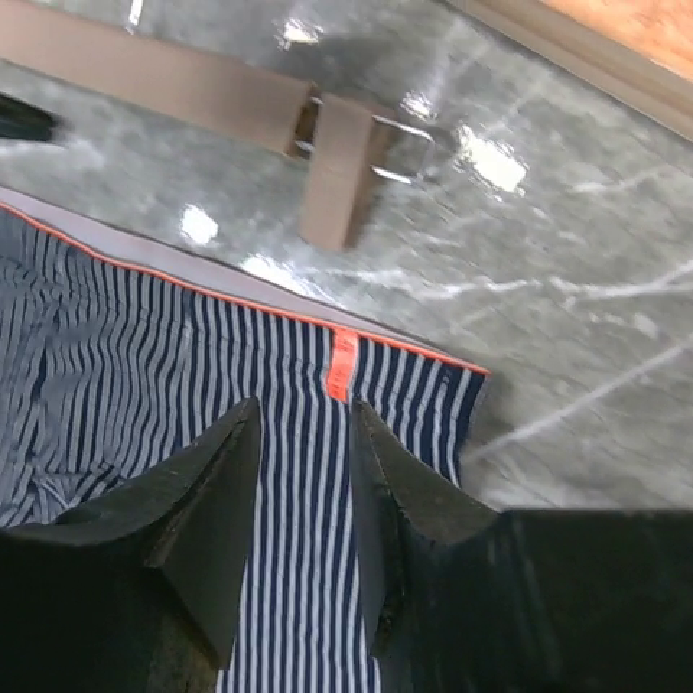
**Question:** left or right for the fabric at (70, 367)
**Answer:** Left, no doubt.

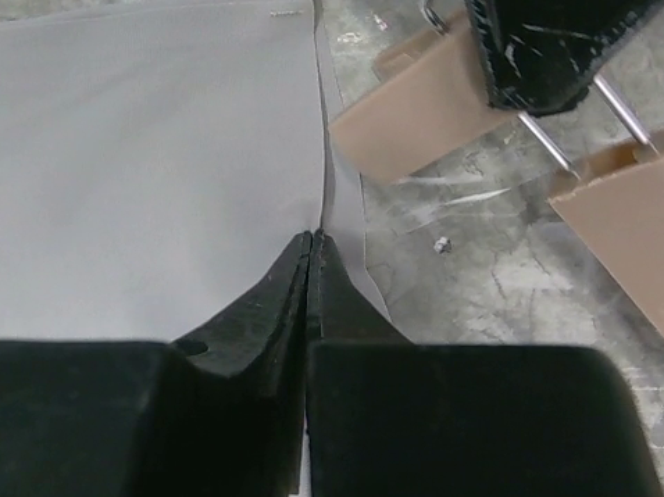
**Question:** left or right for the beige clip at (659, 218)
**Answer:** Right, no doubt.

